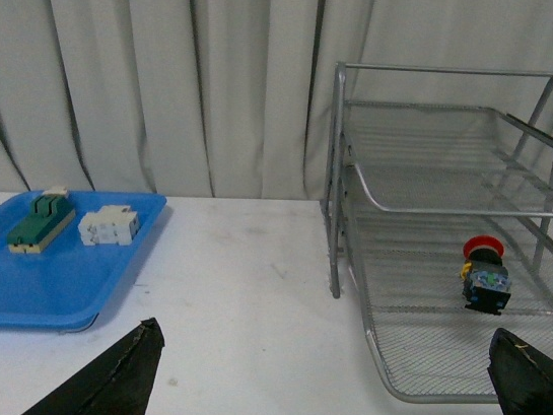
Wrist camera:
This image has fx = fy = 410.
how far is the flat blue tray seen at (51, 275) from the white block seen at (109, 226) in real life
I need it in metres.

0.099 m

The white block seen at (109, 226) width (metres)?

0.085 m

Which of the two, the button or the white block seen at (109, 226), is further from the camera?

the white block

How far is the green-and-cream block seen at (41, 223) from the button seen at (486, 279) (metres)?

0.597 m

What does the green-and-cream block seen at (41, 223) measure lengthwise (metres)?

0.118 m

